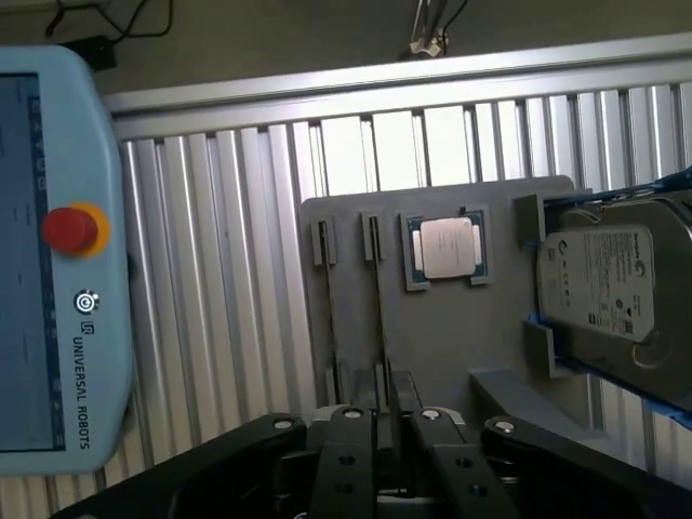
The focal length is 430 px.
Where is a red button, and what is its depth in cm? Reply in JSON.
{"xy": [68, 229], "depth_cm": 27.1}
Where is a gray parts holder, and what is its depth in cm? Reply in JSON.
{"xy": [440, 330], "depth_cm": 32.6}
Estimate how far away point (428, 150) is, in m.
0.330
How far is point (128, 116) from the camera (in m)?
0.336
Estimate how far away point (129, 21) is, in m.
1.149
